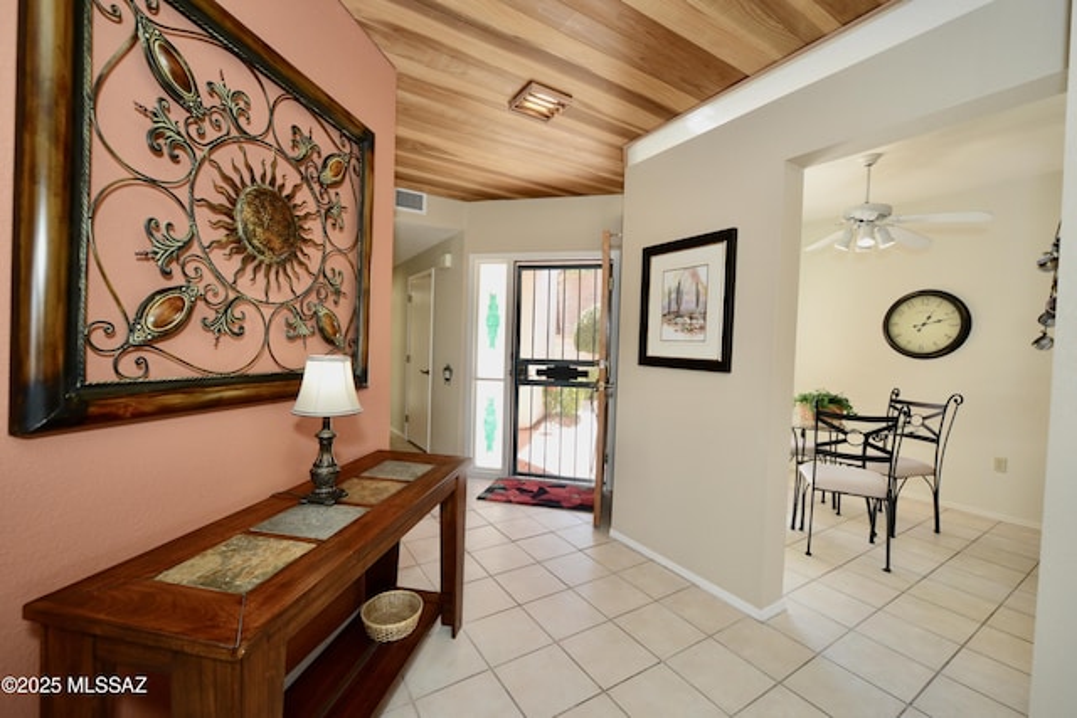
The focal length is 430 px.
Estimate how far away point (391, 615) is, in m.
1.721
